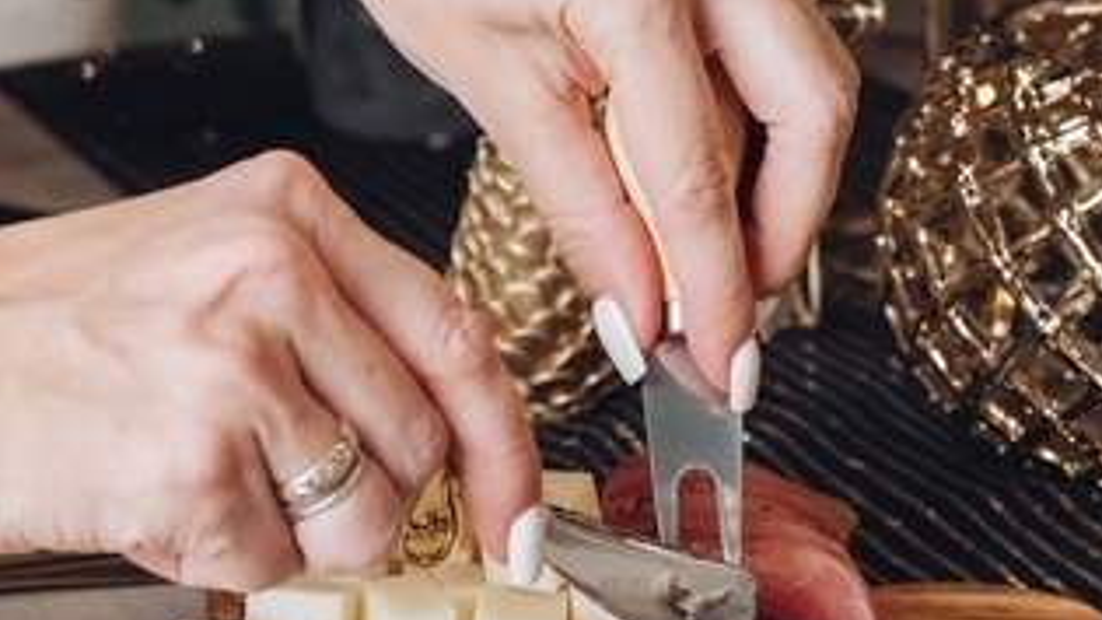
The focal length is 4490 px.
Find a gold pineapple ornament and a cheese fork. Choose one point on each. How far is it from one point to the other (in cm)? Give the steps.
Gold pineapple ornament: at (526, 292), depth: about 111.7 cm
Cheese fork: at (683, 397), depth: about 95.6 cm
Offset across the image: about 4.5 cm
Depth offset = 111.7 - 95.6 = 16.1 cm
Distance = sqrt(offset across the image^2 + depth offset^2) = sqrt(4.5^2 + 16.1^2) = 16.7 cm
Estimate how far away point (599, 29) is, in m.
0.930
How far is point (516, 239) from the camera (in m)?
1.117
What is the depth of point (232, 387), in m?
0.887
